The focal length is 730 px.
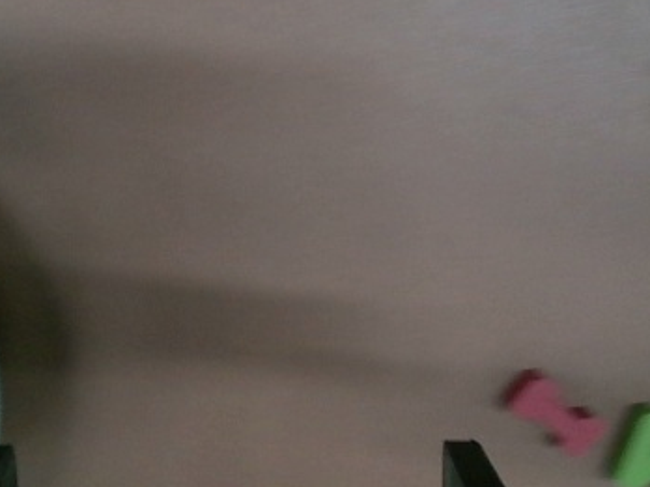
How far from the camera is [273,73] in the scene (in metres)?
0.230

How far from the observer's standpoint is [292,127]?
0.235 meters

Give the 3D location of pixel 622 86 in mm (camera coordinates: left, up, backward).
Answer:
(-97, 51, -237)

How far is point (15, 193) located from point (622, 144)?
20.3 centimetres

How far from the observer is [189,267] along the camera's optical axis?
0.807 ft

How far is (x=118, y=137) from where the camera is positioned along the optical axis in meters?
0.233

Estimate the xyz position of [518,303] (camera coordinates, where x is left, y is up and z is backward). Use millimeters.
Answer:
(-66, -20, -256)

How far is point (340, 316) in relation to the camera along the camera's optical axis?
0.254 metres

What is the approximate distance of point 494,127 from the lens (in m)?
0.239

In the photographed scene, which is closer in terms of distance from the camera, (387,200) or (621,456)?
(387,200)

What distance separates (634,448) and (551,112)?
0.123 metres

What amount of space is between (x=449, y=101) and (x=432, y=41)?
0.020 m

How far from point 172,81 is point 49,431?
0.135m

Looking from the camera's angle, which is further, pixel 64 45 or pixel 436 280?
pixel 436 280

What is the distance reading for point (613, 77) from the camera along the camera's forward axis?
236 mm

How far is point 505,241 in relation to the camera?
0.819ft

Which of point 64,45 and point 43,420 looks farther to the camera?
point 43,420
